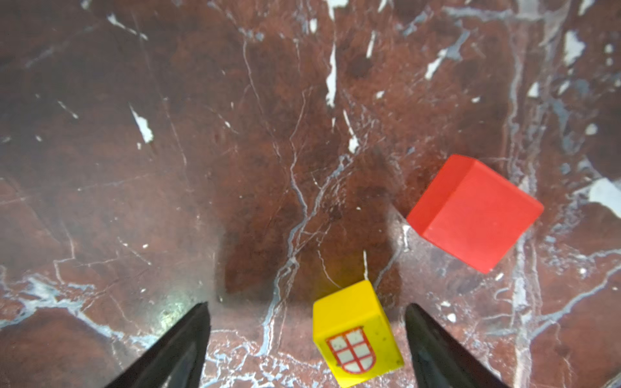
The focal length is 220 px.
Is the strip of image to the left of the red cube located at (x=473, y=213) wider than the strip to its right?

yes

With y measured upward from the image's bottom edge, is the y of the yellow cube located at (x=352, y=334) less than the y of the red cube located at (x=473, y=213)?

yes

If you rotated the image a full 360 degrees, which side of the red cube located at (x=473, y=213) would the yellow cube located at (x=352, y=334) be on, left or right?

left

